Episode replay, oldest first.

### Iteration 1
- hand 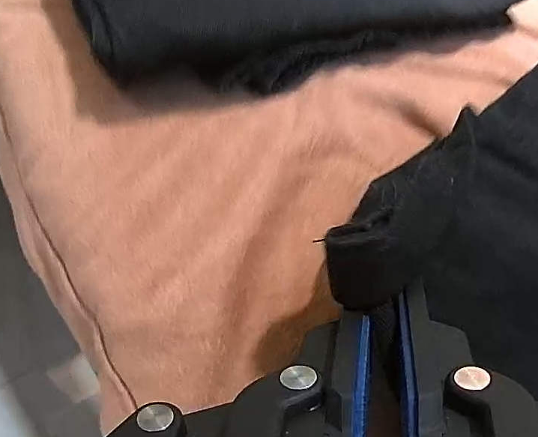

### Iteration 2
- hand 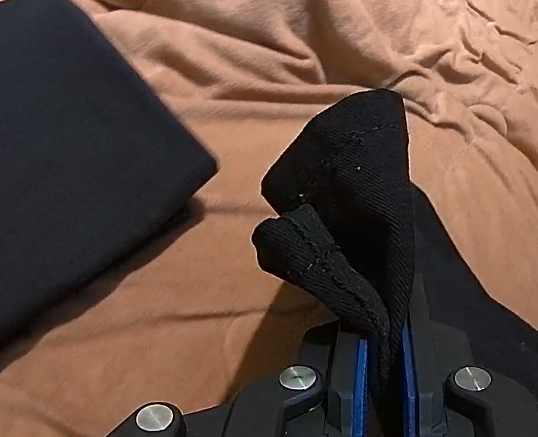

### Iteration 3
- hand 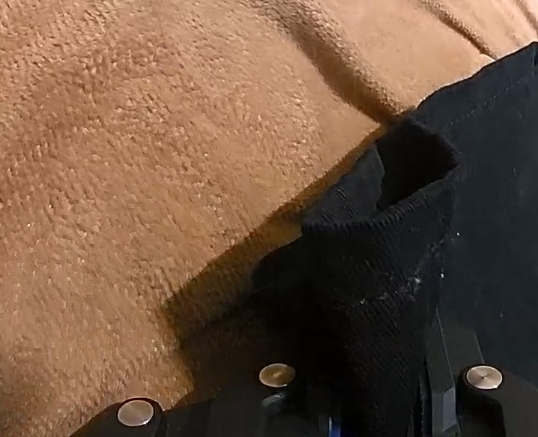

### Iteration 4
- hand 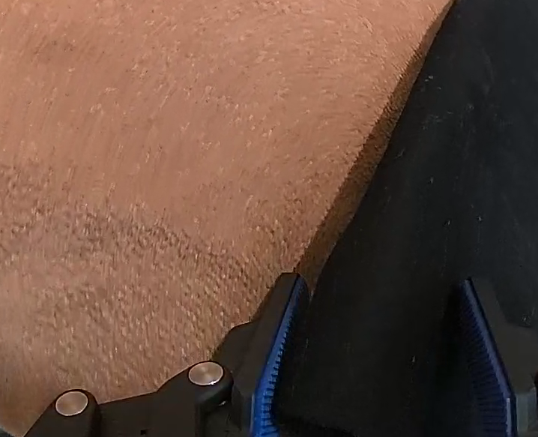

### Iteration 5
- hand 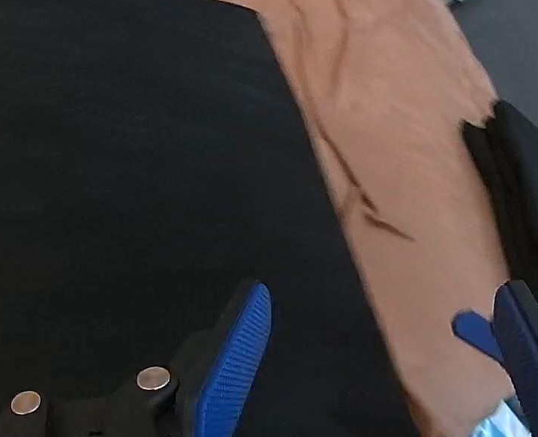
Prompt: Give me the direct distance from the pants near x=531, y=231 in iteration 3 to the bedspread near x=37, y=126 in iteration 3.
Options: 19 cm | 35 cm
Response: 19 cm

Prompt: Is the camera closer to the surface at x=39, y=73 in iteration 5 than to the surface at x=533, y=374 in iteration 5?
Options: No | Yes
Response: No

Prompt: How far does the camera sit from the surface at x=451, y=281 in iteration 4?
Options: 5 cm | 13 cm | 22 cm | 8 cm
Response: 13 cm

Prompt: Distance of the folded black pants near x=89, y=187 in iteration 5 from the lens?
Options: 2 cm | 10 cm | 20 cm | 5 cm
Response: 20 cm

